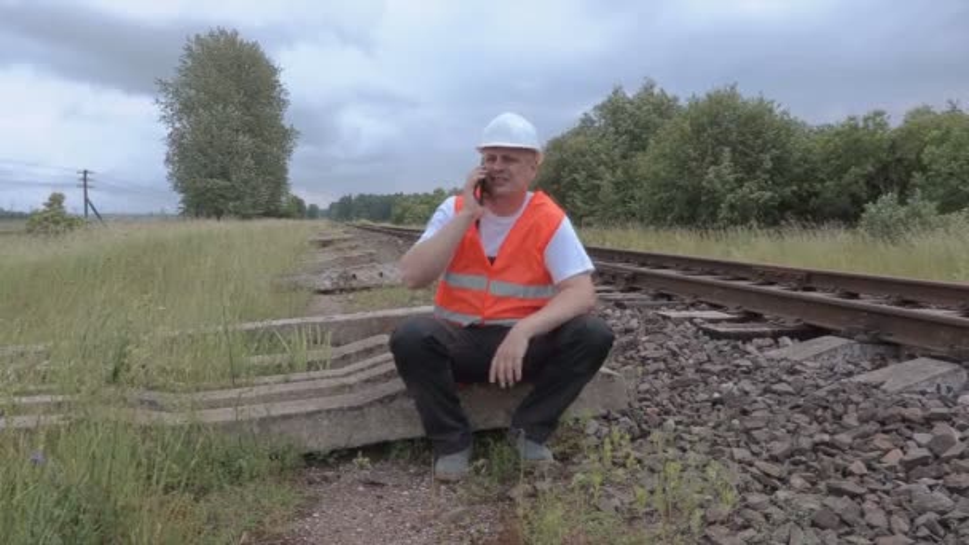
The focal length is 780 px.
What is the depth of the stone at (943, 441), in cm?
313.3
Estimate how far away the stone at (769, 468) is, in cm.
304.1
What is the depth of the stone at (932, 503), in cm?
264.6
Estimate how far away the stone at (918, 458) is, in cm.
302.5
